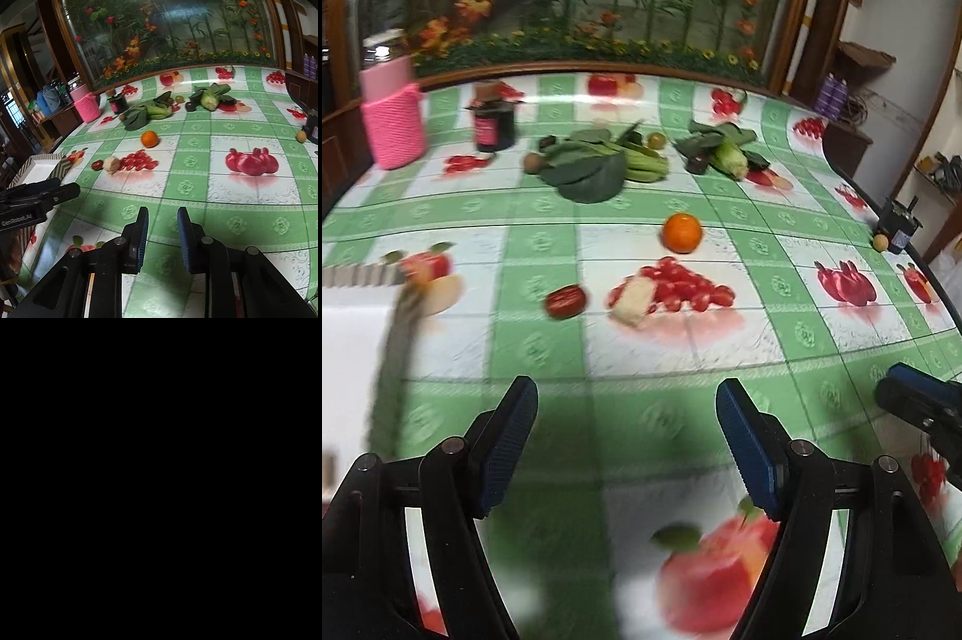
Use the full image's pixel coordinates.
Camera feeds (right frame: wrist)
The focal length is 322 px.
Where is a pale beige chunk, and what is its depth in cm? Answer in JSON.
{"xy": [634, 300], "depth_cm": 19.1}
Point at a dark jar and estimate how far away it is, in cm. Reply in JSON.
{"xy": [494, 125], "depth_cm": 31.7}
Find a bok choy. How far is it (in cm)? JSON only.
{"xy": [734, 158], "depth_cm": 34.7}
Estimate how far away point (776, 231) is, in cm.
30.5
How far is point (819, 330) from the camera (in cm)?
22.6
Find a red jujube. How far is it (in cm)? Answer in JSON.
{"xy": [566, 302], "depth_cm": 19.5}
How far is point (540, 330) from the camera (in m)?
0.195
